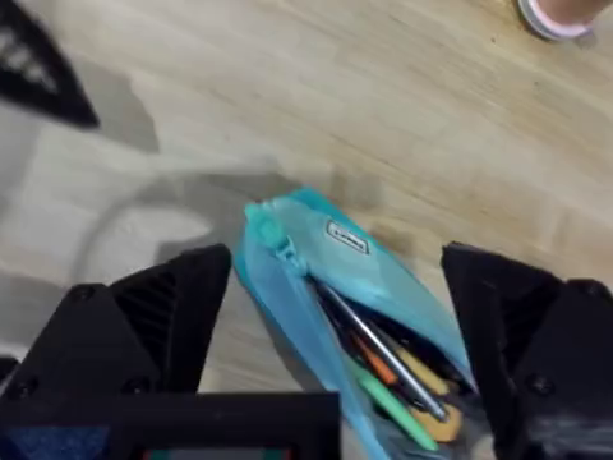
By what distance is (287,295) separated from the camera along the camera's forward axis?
0.290 m

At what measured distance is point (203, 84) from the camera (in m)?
0.322

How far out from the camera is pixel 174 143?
31.8cm

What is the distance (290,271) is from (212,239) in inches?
3.93

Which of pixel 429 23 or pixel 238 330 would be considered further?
pixel 429 23

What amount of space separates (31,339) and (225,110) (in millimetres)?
190

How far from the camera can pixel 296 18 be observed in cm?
33.6

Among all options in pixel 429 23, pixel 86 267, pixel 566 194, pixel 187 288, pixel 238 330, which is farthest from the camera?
pixel 566 194

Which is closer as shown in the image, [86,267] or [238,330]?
[86,267]

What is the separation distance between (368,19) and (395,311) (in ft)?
0.735

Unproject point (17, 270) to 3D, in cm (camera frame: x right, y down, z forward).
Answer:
(-17.7, 2.5, 29.8)

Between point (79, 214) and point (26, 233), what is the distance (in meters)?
0.032

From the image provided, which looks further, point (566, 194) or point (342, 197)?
point (566, 194)

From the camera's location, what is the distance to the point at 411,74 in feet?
1.171

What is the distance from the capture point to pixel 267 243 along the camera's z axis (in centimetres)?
25.0

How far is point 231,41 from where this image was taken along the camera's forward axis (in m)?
0.326

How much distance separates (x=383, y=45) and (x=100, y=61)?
19.9 cm

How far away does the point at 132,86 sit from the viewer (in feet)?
1.024

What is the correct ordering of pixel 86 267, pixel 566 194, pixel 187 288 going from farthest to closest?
pixel 566 194, pixel 86 267, pixel 187 288

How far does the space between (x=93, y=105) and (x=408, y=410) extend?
29.2 cm

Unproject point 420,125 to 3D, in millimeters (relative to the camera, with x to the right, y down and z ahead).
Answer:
(89, -81, 359)

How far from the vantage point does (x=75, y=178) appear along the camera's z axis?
30.5 cm

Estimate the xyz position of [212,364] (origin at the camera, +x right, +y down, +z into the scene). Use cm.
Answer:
(-6.4, 9.2, 32.6)
